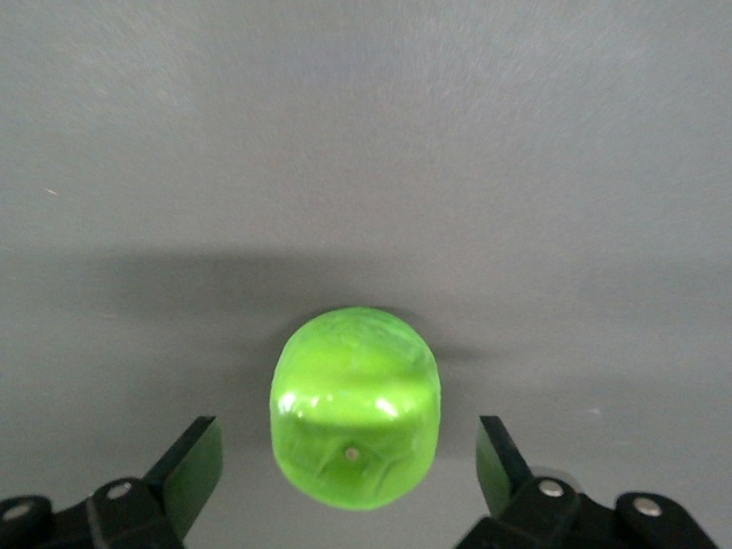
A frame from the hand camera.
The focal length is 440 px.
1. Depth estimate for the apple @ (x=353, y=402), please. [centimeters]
About 15.5cm.
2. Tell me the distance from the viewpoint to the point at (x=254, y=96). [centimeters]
About 18.7cm.
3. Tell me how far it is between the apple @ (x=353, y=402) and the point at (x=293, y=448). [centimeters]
About 2.9cm.
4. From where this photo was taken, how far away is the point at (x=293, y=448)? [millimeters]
About 160mm.
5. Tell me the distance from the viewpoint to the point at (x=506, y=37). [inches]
About 7.1in.
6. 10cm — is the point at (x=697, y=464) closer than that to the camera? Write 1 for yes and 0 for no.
0
